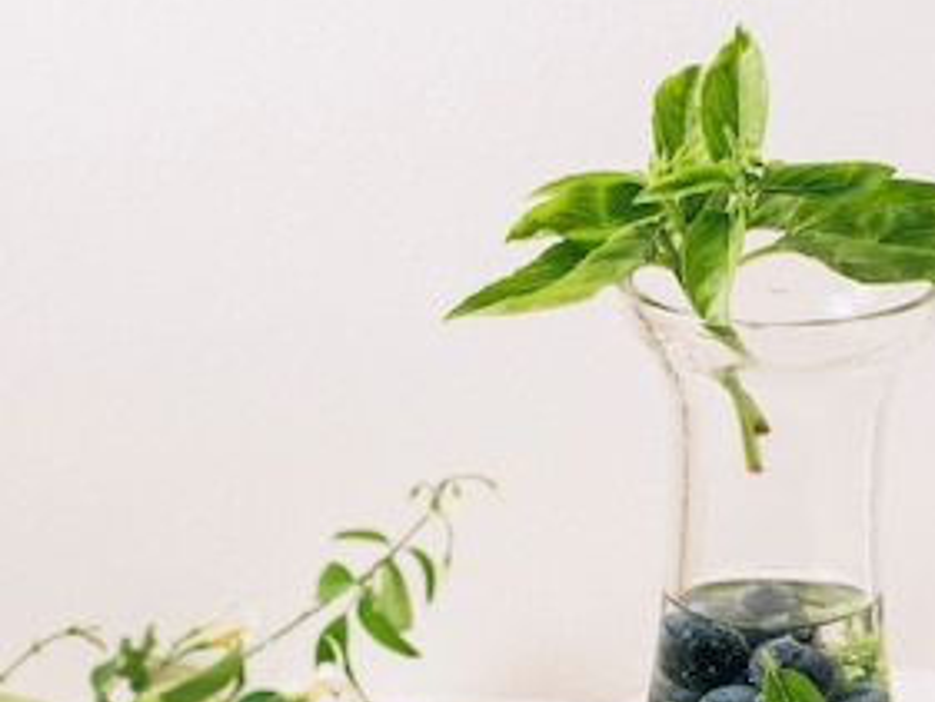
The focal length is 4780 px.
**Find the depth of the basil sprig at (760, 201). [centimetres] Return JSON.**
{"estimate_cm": 82.6}

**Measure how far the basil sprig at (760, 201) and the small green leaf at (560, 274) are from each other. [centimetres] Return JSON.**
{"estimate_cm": 3.7}

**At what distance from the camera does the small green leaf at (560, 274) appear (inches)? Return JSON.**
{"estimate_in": 32.8}

